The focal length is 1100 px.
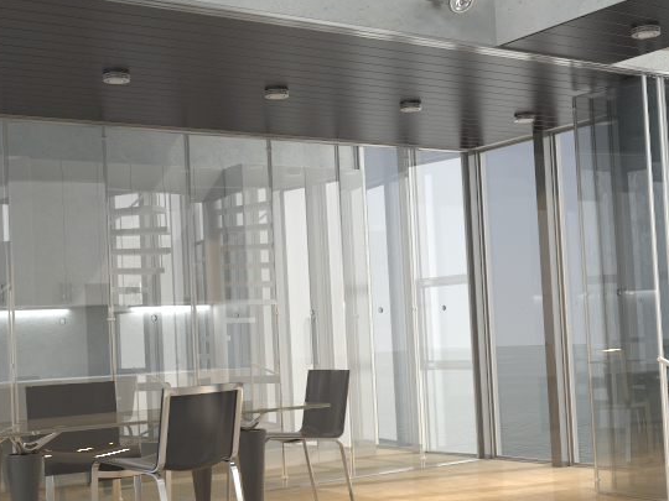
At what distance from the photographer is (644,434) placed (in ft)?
22.5

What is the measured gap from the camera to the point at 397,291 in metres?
9.03

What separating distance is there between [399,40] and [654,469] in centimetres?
312

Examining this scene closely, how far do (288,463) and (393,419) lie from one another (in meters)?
1.06

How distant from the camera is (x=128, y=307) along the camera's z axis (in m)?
7.69

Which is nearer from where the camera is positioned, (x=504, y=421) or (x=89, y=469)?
(x=89, y=469)

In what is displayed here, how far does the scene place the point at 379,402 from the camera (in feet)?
29.0

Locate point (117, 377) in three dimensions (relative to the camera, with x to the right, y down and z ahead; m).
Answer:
(-1.50, 0.88, 7.58)

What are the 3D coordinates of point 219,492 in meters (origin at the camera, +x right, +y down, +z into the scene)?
(-0.84, 1.77, 7.99)

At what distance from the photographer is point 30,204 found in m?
7.41

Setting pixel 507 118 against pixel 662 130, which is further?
pixel 507 118

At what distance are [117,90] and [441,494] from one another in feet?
11.4

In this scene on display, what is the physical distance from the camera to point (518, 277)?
9227 mm

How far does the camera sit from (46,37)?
5552 millimetres

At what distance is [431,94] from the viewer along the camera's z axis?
728 cm

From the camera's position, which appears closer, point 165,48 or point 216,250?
point 165,48

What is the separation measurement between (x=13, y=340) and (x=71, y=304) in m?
0.45

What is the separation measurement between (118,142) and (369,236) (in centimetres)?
225

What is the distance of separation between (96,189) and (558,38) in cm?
338

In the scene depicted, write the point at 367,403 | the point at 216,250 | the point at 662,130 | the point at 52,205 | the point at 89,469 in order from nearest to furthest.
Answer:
1. the point at 89,469
2. the point at 662,130
3. the point at 52,205
4. the point at 216,250
5. the point at 367,403

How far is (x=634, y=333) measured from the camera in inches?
273

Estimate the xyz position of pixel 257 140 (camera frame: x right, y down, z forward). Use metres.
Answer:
(-0.59, -0.84, 8.40)

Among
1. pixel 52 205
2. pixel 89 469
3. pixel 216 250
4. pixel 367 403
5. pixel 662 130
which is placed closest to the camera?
pixel 89 469
